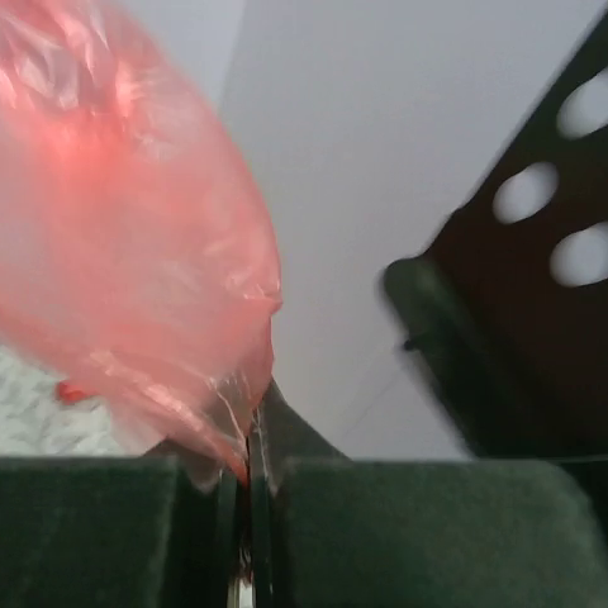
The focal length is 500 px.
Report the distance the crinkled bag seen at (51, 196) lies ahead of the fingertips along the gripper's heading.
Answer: approx. 3.6cm
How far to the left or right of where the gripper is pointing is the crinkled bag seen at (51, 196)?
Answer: left 5.7cm
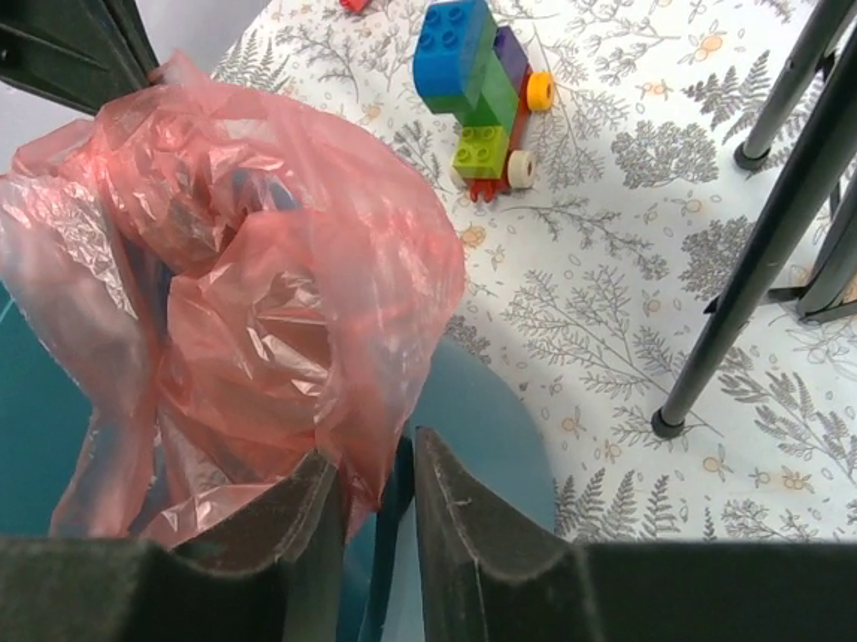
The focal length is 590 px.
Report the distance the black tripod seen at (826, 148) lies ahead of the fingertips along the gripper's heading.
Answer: approx. 6.8cm
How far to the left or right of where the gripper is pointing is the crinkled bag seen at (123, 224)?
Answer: left 7.4cm
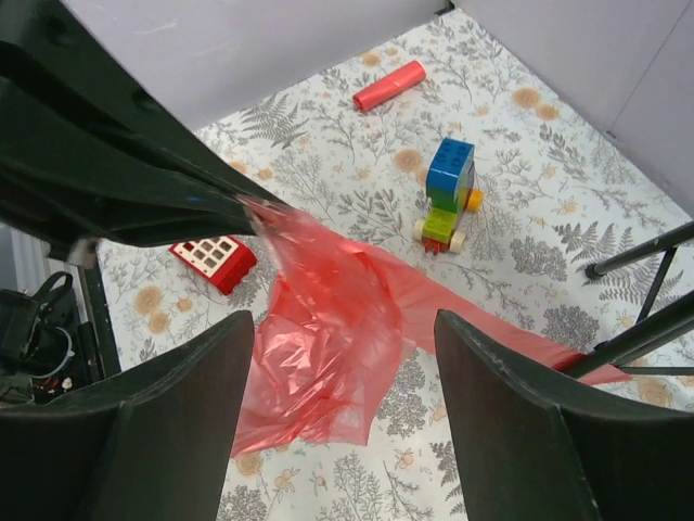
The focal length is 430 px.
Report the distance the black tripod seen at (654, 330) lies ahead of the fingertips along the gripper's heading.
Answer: approx. 5.8cm
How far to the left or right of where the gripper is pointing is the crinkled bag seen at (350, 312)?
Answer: right 0.3cm
